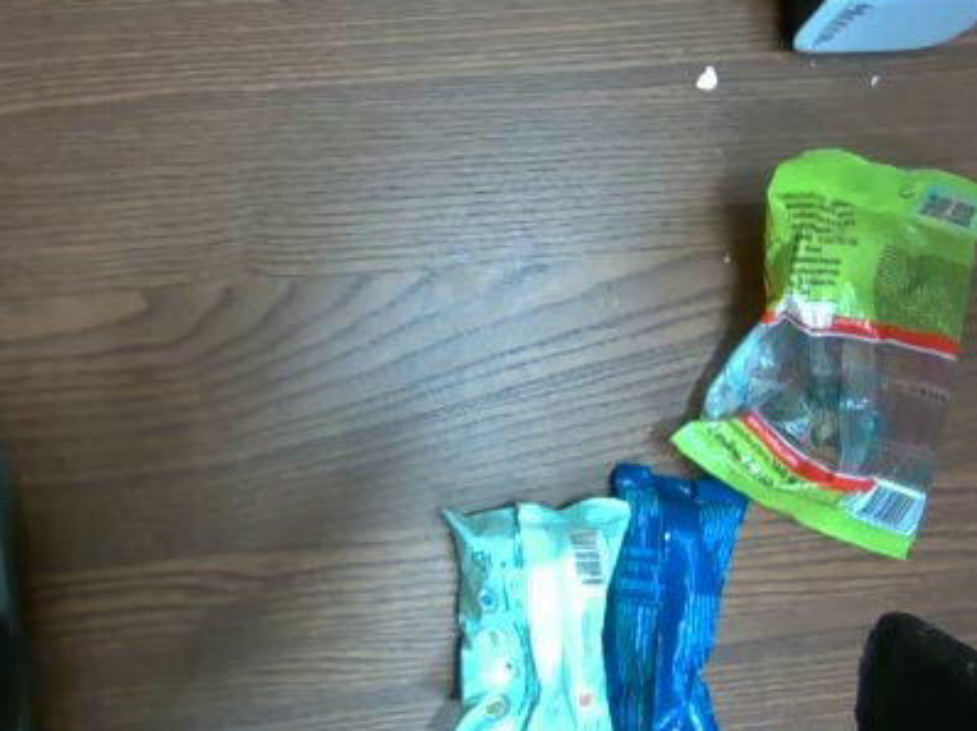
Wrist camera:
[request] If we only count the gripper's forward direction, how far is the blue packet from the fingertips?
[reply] about 8.3 inches
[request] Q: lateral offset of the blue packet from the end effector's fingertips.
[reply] right 4.3 inches
